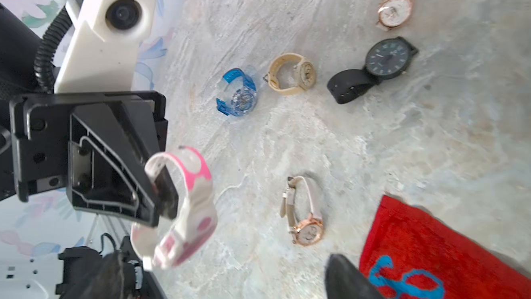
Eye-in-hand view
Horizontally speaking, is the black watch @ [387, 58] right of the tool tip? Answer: Yep.
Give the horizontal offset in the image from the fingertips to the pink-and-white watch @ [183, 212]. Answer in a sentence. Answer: Measured sideways from the fingers, the position of the pink-and-white watch @ [183, 212] is 0.8 in left.
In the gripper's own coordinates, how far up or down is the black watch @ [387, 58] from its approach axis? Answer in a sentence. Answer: In the wrist camera image, the vertical offset of the black watch @ [387, 58] from the gripper's pointing line is 0.6 in up.
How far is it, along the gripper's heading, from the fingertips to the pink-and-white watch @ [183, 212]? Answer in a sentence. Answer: Along the tool axis, the pink-and-white watch @ [183, 212] sits beyond the tool tip by 0.9 in.
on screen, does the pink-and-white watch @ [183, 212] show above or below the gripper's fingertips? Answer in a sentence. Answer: In the photo, the pink-and-white watch @ [183, 212] is above the gripper's fingertips.
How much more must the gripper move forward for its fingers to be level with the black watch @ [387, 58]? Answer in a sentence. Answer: The approach depth from the fingertips to the black watch @ [387, 58] is about 8.1 in.
